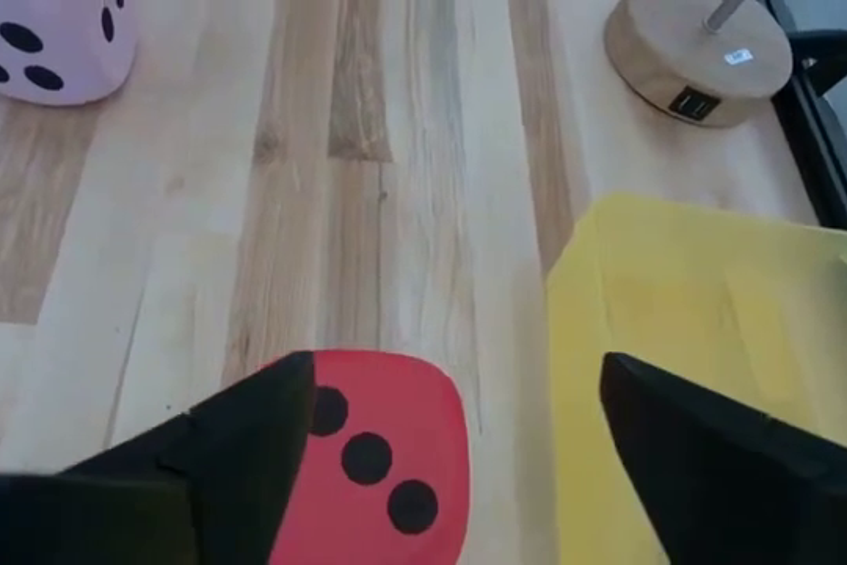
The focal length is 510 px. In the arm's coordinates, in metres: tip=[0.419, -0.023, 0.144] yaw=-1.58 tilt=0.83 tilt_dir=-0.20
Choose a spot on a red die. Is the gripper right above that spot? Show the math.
Red die: at (381, 492)
Going straight down, the gripper lands at: (400, 432)
Offset right in the image: about -0.006 m
Offset up in the image: about -0.019 m
Image right, in the arm's axes = (cos(yaw), sin(yaw)) = (cos(-1.58), sin(-1.58)) = (-0.009, -1.000)
Image up, in the arm's axes = (-sin(yaw), cos(yaw)) = (1.000, -0.009)
Move = offset right * image right + offset up * image up = -0.006 * (-0.009, -1.000) + (-0.019) * (1.000, -0.009) = (-0.019, 0.006) m
Goal = tip + move = (0.419, -0.023) + (-0.019, 0.006) = (0.400, -0.017) m
Length of the move = sqrt((-0.019)^2 + 0.006^2) = 0.01992 m
Lined up (within 0.02 m)? 0.01992 < 0.02, so yes
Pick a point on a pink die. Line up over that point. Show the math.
Pink die: at (46, 49)
Going straight down, the gripper lands at: (400, 432)
Offset right in the image: about -0.176 m
Offset up in the image: about 0.184 m
Image right, in the arm's axes = (cos(yaw), sin(yaw)) = (cos(-1.58), sin(-1.58)) = (-0.009, -1.000)
Image up, in the arm's axes = (-sin(yaw), cos(yaw)) = (1.000, -0.009)
Move = offset right * image right + offset up * image up = -0.176 * (-0.009, -1.000) + 0.184 * (1.000, -0.009) = (0.186, 0.174) m
Goal = tip + move = (0.419, -0.023) + (0.186, 0.174) = (0.605, 0.151) m
Length of the move = sqrt(0.186^2 + 0.174^2) = 0.255 m
Already lined up (within 0.02 m)? 0.255 >= 0.02, so no
